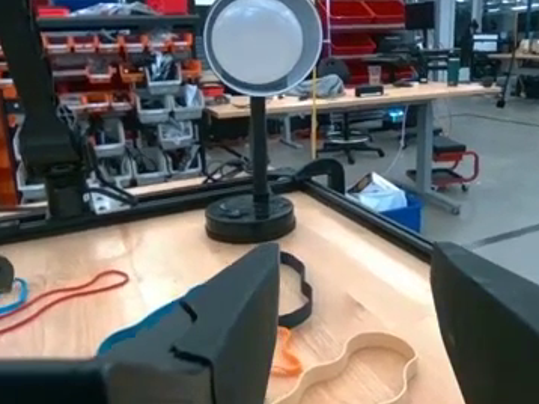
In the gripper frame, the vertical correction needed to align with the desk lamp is 2.4 centimetres up.
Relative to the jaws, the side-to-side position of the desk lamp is 5.6 centimetres to the left.
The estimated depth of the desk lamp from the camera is 50.0 centimetres.
